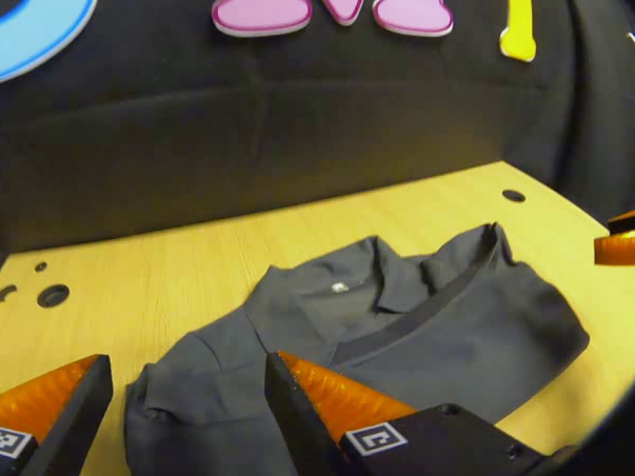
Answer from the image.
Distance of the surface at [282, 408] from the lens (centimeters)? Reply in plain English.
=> The surface at [282, 408] appears at a camera distance of 12.4 centimeters.
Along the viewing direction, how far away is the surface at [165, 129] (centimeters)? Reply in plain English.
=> The surface at [165, 129] appears at a camera distance of 31.6 centimeters.
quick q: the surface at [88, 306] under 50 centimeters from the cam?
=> Yes.
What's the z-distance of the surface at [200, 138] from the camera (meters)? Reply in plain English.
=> The depth of the surface at [200, 138] is 0.348 meters.
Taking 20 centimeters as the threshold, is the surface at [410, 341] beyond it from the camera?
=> Yes.
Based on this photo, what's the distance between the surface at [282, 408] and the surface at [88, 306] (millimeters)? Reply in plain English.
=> A string stretched from the surface at [282, 408] to the surface at [88, 306] would measure 369 millimeters.
